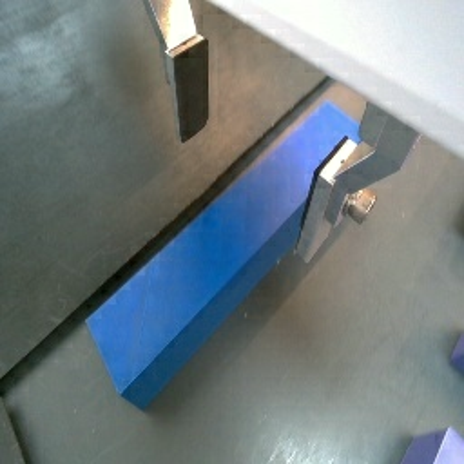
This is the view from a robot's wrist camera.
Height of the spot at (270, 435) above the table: 0 centimeters
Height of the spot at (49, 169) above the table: 5 centimeters
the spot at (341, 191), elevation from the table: 9 centimeters
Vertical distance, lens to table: 18 centimeters
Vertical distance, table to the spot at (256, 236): 4 centimeters
